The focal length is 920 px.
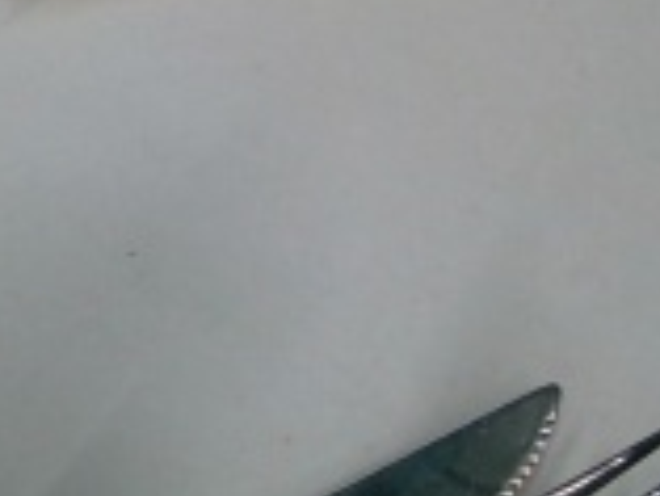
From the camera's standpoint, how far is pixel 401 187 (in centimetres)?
17.0

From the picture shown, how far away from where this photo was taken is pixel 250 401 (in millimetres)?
139

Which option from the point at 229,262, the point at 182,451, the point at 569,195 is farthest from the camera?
the point at 569,195

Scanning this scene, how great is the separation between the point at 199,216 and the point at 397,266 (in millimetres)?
35

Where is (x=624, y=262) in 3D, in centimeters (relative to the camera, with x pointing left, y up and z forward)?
(-5.2, -0.2, 17.1)

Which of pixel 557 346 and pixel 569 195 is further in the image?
pixel 569 195

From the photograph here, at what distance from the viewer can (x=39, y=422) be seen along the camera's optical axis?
0.13 meters

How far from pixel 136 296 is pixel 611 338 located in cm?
7.9

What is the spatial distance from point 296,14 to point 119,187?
0.06 metres

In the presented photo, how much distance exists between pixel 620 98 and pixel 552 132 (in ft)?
0.07

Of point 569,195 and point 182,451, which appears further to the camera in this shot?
point 569,195

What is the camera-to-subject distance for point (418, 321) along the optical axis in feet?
0.51

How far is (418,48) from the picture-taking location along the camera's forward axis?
193mm

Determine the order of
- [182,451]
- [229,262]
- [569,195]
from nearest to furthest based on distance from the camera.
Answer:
[182,451]
[229,262]
[569,195]

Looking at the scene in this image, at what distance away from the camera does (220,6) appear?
18.8 cm

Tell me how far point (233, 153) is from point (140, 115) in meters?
0.02

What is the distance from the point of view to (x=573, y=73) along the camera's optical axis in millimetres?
198

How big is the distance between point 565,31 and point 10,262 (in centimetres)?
13.0

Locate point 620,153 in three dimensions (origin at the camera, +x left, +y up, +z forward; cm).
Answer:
(-5.6, 1.9, 18.7)

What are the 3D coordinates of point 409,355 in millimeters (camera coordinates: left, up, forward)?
(-12, -17, 151)

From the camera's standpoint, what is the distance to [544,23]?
206 millimetres

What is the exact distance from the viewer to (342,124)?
0.18 metres
